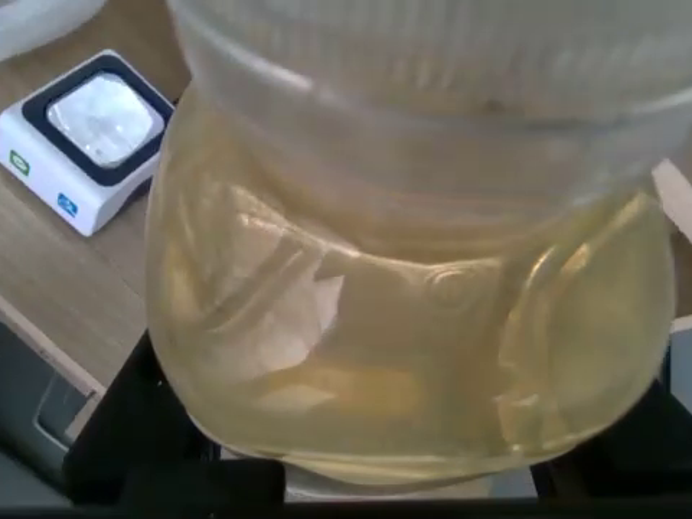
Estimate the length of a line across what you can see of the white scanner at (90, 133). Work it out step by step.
Physical span ≈ 12.1 cm
Edges: (36, 192), (142, 78)
Apparent span = sqrt((142 - 36)^2 + (192 - 78)^2) = 156 px
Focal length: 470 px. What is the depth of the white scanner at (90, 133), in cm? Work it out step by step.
Distance = focal length * physical span / apparent span = 470 * 12.1 / 156 = 36.5 cm
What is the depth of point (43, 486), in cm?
86.5
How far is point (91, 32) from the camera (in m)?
0.447
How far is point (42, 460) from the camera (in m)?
0.869
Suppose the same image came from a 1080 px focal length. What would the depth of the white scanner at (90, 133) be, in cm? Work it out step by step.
Distance = focal length * physical span / apparent span = 1080 * 12.1 / 156 = 83.8 cm
